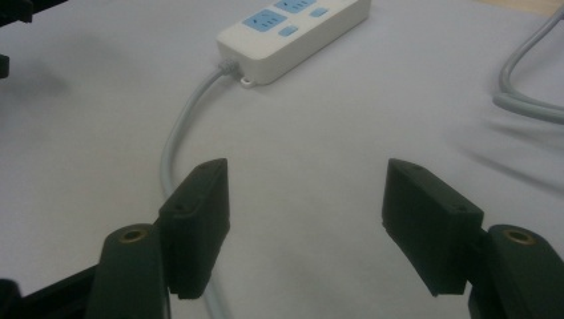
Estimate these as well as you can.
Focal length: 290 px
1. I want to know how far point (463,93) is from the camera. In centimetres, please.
Its depth is about 23.5 centimetres.
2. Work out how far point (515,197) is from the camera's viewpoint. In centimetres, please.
Depth: 17.8 centimetres.
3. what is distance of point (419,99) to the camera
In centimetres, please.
Roughly 23.6 centimetres from the viewpoint.
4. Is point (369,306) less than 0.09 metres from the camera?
no
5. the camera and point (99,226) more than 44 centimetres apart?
no
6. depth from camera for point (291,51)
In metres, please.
It's roughly 0.261 metres from the lens.
